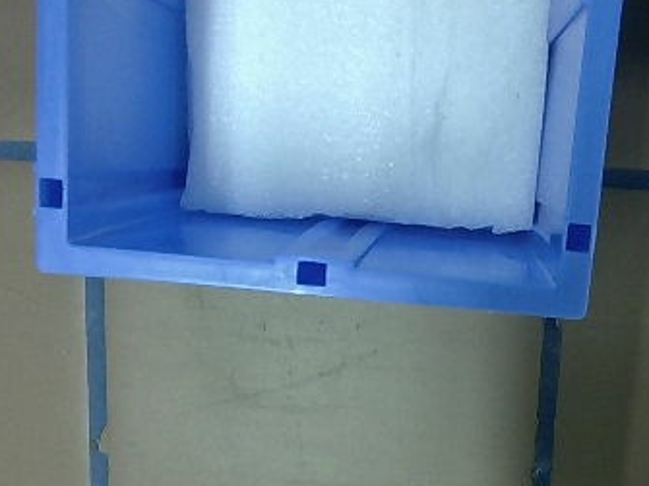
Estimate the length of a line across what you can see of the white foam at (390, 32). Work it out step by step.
Physical size ≈ 16.1 cm
Edge pixels: (189, 21), (545, 41)
Apparent size = √((545 - 189)² + (41 - 21)²) = 357 px
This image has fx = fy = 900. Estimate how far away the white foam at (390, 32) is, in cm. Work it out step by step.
Distance = focal length × physical size / apparent size = 900 × 16.1 / 357 = 40.6 cm
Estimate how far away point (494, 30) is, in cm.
40.6
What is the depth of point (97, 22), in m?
0.331
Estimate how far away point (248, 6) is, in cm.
40.5
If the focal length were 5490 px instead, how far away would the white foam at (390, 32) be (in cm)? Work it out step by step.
Distance = focal length × physical size / apparent size = 5490 × 16.1 / 357 = 247.6 cm
